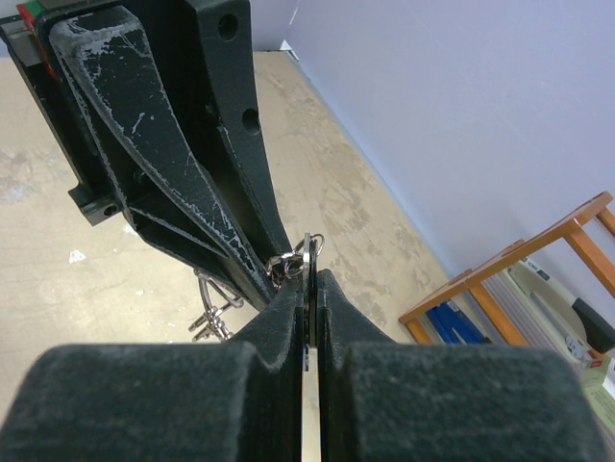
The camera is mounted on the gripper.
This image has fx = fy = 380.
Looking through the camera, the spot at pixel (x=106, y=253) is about 46.1cm away.
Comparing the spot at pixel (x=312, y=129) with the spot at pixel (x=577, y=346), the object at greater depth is the spot at pixel (x=312, y=129).
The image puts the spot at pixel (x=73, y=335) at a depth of 40.4cm.
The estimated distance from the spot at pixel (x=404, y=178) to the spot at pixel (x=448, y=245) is 15.5cm.
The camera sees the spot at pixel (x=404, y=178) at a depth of 73.9cm.
